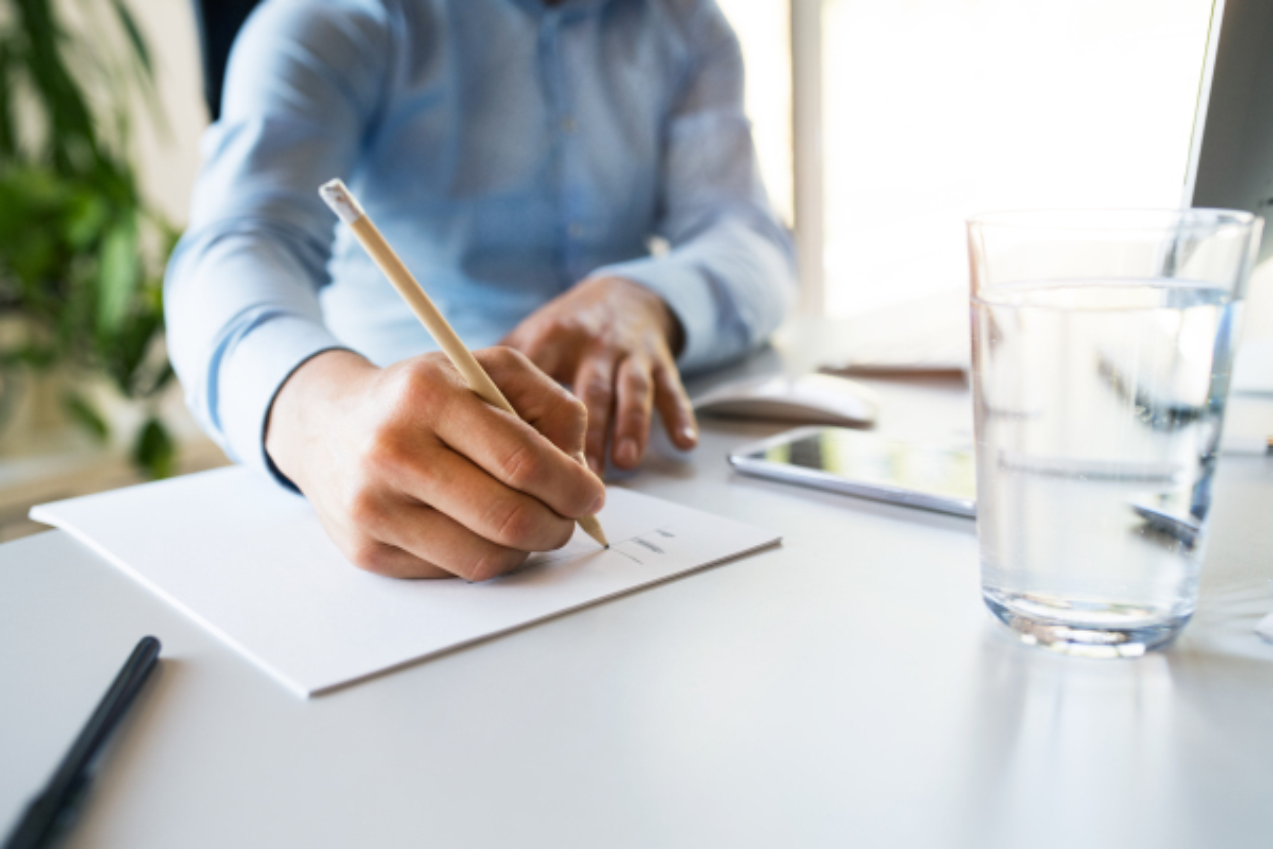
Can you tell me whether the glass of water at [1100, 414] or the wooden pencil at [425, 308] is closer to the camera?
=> glass of water
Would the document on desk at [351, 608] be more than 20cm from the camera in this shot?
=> yes
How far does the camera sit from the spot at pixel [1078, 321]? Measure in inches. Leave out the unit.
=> 13.2
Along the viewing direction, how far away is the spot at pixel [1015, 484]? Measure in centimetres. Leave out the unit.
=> 35.6
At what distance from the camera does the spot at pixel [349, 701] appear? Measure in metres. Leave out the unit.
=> 0.345
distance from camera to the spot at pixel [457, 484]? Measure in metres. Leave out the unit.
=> 0.408
